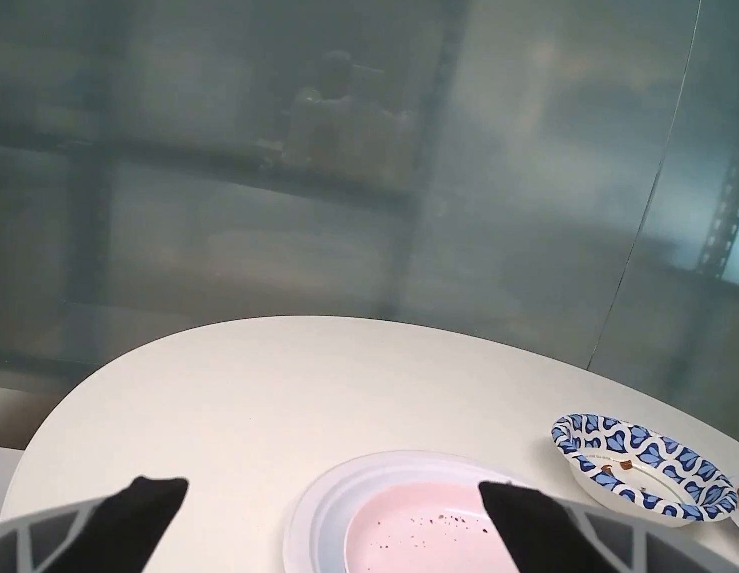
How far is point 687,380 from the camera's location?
1.123 meters

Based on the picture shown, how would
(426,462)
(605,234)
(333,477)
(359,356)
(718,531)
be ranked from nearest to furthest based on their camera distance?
(333,477) → (426,462) → (718,531) → (359,356) → (605,234)

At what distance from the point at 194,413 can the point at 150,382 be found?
71 millimetres

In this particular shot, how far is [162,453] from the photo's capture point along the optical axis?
1.138ft

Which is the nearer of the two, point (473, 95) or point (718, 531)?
point (718, 531)

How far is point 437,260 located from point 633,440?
1.689 ft

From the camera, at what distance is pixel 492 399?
0.616 metres

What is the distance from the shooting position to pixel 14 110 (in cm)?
75.9

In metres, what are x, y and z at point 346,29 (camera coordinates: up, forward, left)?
(0.429, 0.826, 0.035)

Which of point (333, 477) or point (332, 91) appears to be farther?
point (332, 91)

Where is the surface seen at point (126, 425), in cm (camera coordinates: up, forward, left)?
(-11.0, 37.2, 20.0)

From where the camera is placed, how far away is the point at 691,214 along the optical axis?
3.311 ft

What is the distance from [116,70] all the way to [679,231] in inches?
43.94

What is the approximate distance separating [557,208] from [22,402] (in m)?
1.181

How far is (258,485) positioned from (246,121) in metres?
0.667

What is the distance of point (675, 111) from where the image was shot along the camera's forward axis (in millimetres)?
947

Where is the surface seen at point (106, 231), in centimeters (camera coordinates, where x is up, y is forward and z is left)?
(10.7, 83.8, 46.7)

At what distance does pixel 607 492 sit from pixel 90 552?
41.9 cm

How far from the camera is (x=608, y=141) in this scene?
942 millimetres

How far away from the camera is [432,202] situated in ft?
3.022

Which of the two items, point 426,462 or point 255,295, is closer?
point 426,462

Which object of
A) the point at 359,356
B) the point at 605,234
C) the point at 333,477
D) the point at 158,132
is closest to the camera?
the point at 333,477

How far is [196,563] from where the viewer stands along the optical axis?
0.830 feet
